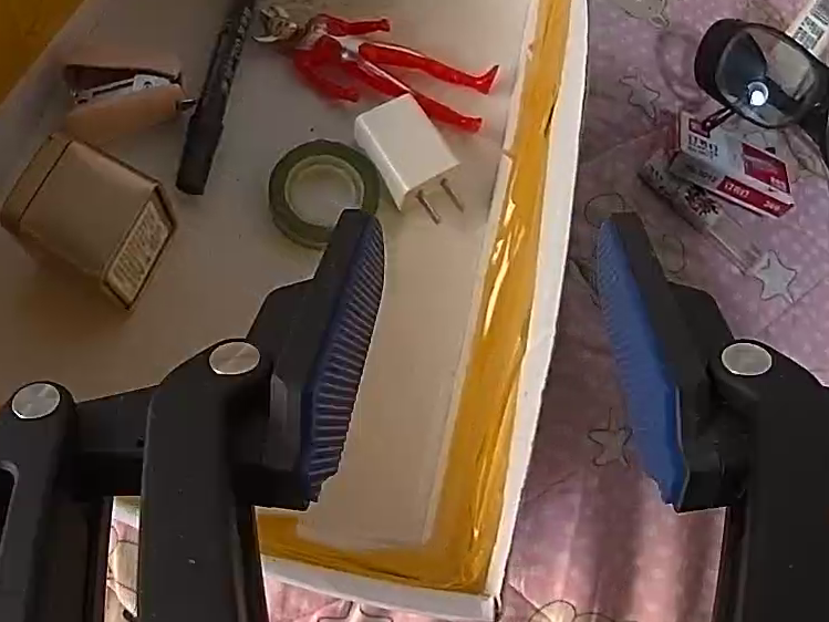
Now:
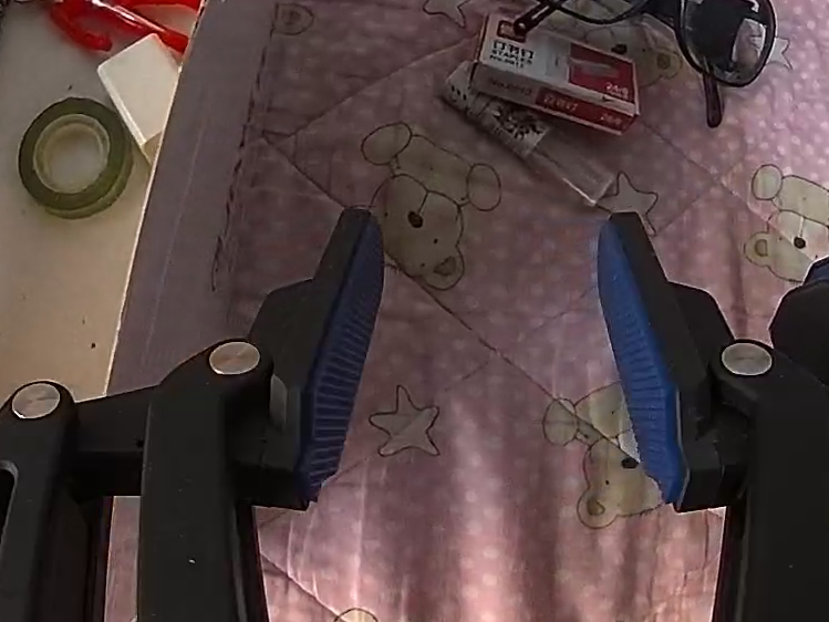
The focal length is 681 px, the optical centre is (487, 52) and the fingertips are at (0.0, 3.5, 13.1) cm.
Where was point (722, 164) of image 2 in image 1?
out of view
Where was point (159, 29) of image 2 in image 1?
[410, 90]
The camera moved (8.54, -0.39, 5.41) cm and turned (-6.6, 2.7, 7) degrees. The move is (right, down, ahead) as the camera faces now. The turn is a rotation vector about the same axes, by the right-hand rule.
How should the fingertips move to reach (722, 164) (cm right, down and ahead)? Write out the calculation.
In image 1: out of view, so can't triangulate
Estimated depth: about 29.9 cm
Right of the camera: about 10.9 cm
Down from the camera: about 5.2 cm
Offset = (right, down, depth) - fingertips = (10.9, 5.2, 29.9) - (0.0, 3.5, 13.1) = (10.9, 1.7, 16.8) cm
Between the fingers? no
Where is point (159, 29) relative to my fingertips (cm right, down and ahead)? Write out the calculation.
In image 1: (410, 90)
Lens distortion: too large to triangulate
Estimated depth: about 26.0 cm
Right of the camera: about -13.7 cm
Down from the camera: about -1.0 cm
Offset = (right, down, depth) - fingertips = (-13.7, -1.0, 26.0) - (0.0, 3.5, 13.1) = (-13.7, -4.5, 12.9) cm
Between the fingers? no
